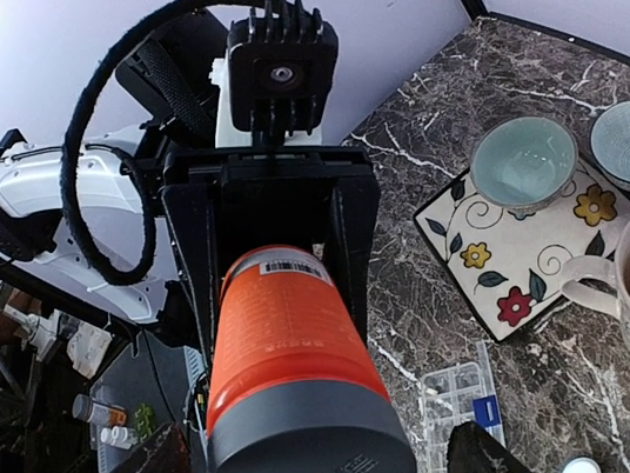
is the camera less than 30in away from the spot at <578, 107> yes
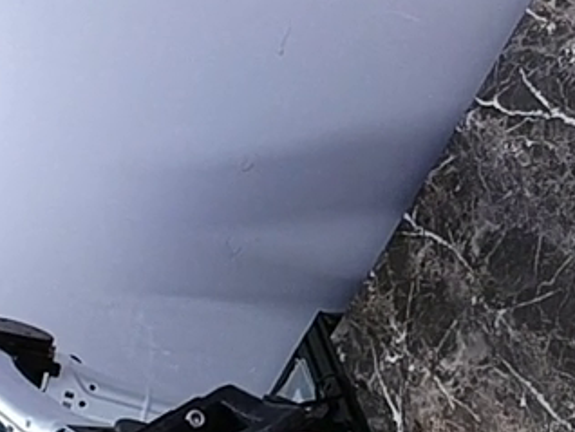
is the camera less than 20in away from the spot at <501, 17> no
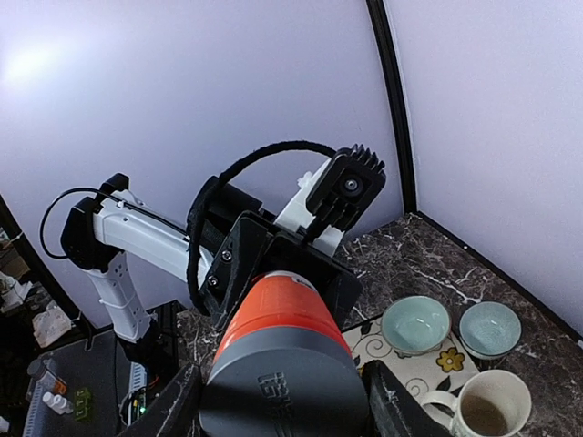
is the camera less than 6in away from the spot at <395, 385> yes
